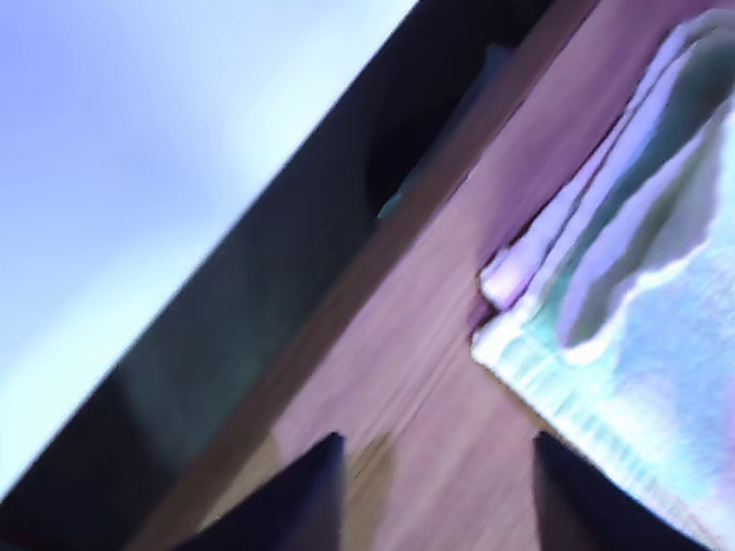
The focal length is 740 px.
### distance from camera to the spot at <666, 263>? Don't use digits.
twenty-one centimetres

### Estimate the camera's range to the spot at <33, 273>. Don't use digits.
fourteen centimetres

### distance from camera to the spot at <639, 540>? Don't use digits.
nine centimetres

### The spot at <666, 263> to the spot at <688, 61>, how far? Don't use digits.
six centimetres

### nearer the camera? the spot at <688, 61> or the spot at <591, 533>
the spot at <591, 533>

